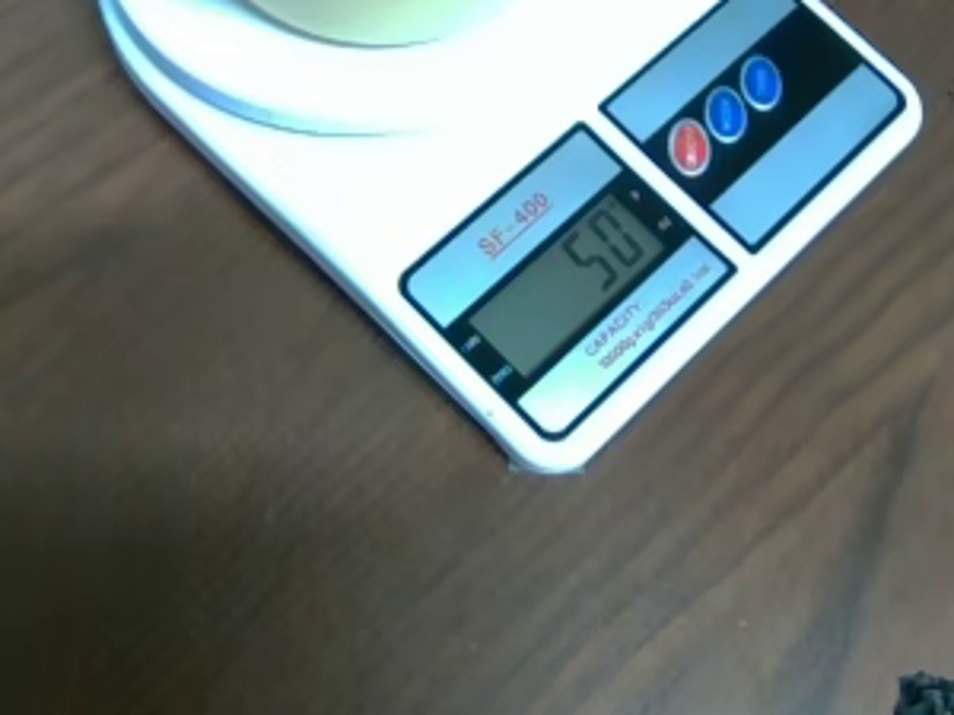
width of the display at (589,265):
2.0cm
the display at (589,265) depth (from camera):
25.3cm
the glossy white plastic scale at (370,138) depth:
26.0cm
